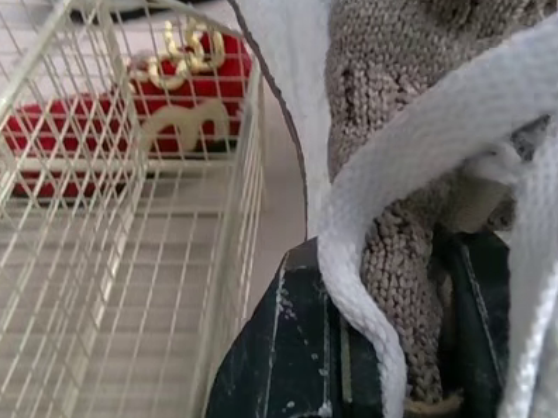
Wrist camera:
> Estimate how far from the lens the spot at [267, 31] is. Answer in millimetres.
110 mm from the camera.
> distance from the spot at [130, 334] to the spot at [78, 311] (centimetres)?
roughly 2.9 cm
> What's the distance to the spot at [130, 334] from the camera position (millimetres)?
It's about 261 mm away.
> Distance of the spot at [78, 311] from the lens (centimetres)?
The spot at [78, 311] sits about 27.0 cm away.
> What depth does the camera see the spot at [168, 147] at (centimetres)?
Estimated at 34.0 cm.
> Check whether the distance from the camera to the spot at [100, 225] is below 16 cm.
Nope
